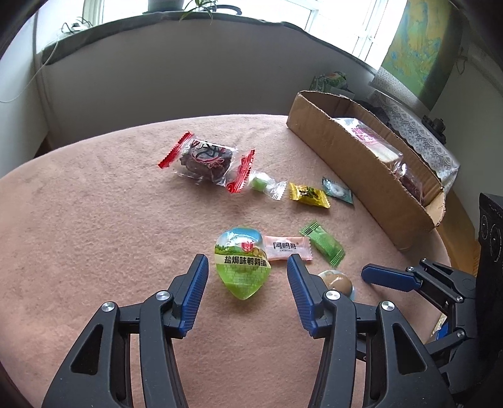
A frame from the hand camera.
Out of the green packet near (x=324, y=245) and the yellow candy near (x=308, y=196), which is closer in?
The green packet is closest.
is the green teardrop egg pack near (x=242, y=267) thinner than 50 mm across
Yes
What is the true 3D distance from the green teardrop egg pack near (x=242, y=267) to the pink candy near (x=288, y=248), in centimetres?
Straight line: 4.8 cm.
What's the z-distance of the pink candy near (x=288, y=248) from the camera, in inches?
I'd say 6.1 in.
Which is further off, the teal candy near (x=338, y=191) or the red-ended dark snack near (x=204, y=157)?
The teal candy, by depth.
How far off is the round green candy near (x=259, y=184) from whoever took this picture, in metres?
Its depth is about 0.184 m.
